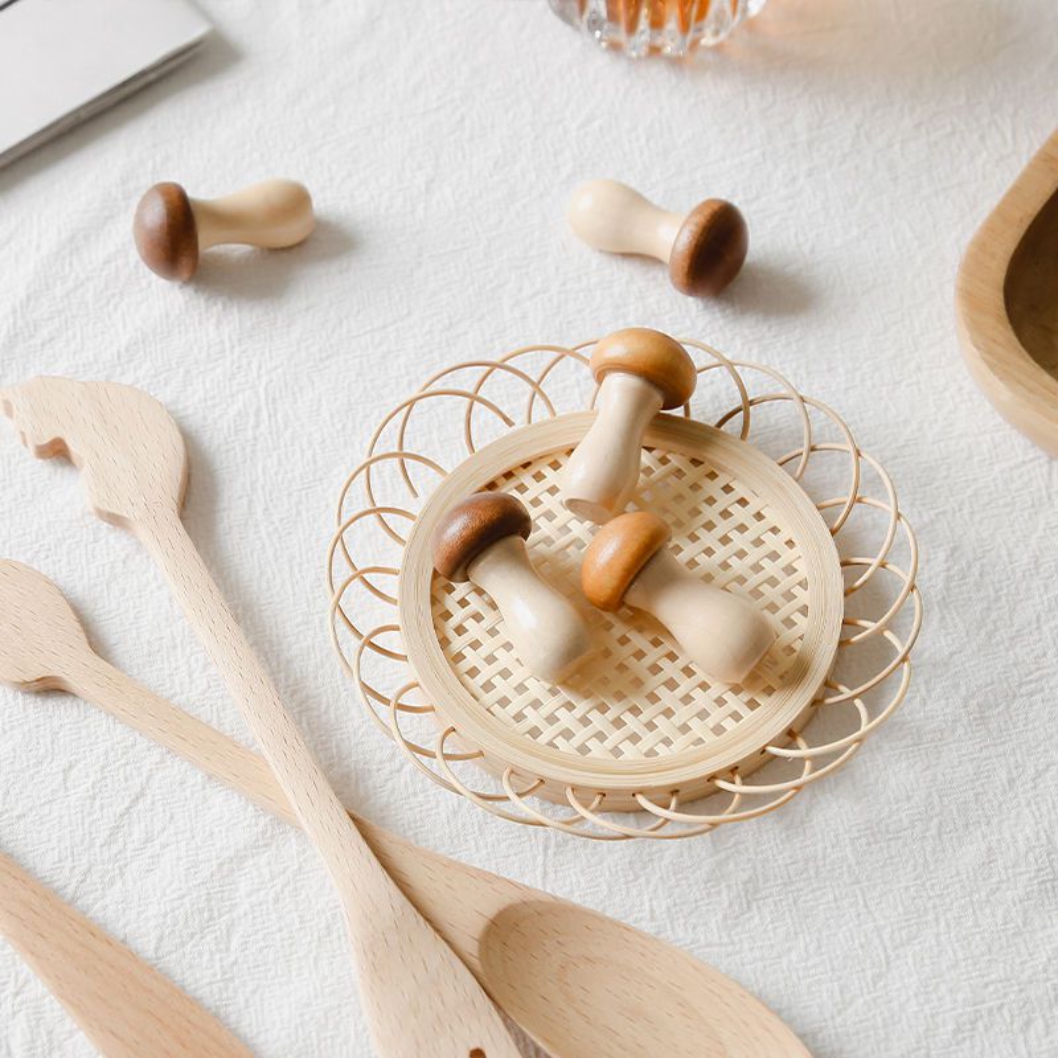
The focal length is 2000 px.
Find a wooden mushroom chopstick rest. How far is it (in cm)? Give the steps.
Pixel: (624, 417)
Edges: (582, 517), (659, 331)
Apparent size = sqrt((659 - 582)**2 + (517 - 331)**2) = 201 px
True size ~ 5.0 cm
Depth = focal length * true size / apparent size = 2000 * 5.0 / 201 = 49.8 cm
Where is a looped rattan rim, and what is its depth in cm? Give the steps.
Pixel: (741, 422)
Edges: (328, 565), (919, 628)
Apparent size = sqrt((919 - 328)**2 + (628 - 565)**2) = 594 px
True size ~ 14.9 cm
Depth = focal length * true size / apparent size = 2000 * 14.9 / 594 = 50.2 cm
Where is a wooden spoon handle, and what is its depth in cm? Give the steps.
Pixel: (258, 782)
Edges: (72, 671), (484, 917)
Apparent size = sqrt((484 - 72)**2 + (917 - 671)**2) = 480 px
True size ~ 11.7 cm
Depth = focal length * true size / apparent size = 2000 * 11.7 / 480 = 48.8 cm
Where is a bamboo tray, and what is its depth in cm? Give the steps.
Pixel: (638, 677)
Edges: (328, 578), (919, 622)
Apparent size = sqrt((919 - 328)**2 + (622 - 578)**2) = 593 px
True size ~ 14.7 cm
Depth = focal length * true size / apparent size = 2000 * 14.7 / 593 = 49.6 cm
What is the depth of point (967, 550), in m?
0.519
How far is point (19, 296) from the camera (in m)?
0.576
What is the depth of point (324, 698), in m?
0.509
